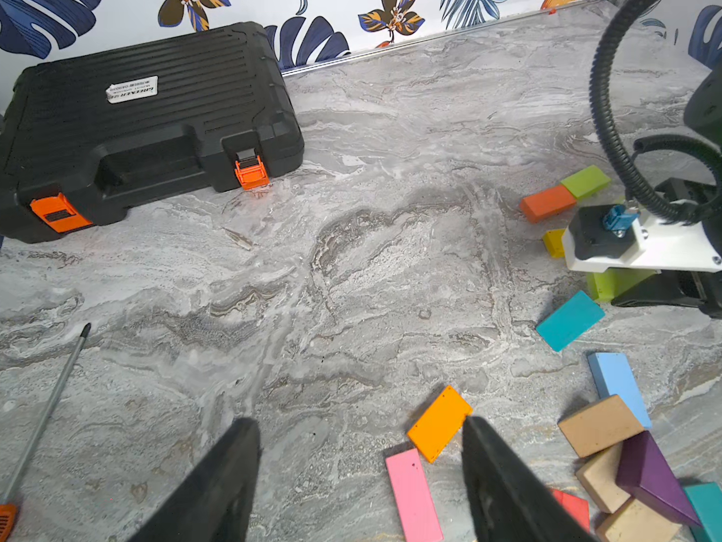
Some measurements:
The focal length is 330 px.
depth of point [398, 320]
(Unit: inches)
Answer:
Roughly 14.4 in from the viewpoint.
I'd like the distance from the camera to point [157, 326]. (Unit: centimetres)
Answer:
Close to 37.1 cm.
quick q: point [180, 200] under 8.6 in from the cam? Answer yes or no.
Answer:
no
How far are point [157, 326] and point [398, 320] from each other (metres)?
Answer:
That's roughly 0.263 m.
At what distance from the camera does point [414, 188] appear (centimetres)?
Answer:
Estimated at 44.7 cm.
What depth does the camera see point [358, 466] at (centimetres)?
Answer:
Point [358, 466] sits about 30.7 cm away.
